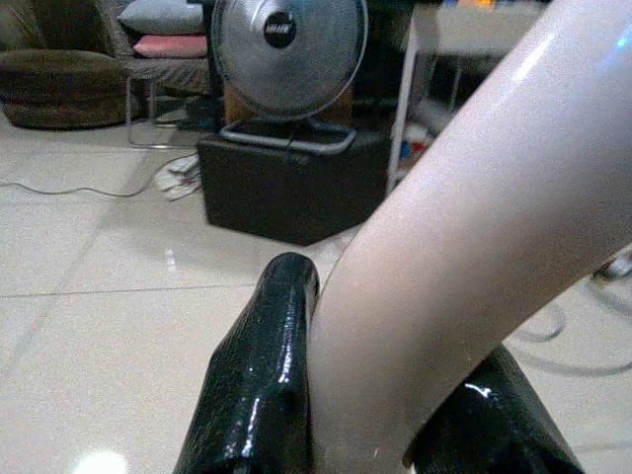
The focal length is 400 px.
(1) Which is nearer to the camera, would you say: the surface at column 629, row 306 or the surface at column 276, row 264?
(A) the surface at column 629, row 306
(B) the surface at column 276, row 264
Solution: (B) the surface at column 276, row 264
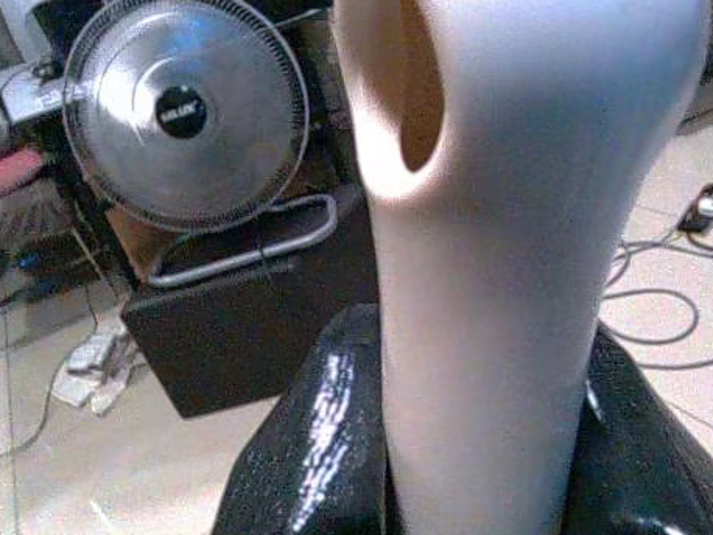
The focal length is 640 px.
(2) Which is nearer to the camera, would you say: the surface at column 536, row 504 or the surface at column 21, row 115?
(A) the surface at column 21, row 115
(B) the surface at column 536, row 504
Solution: (B) the surface at column 536, row 504
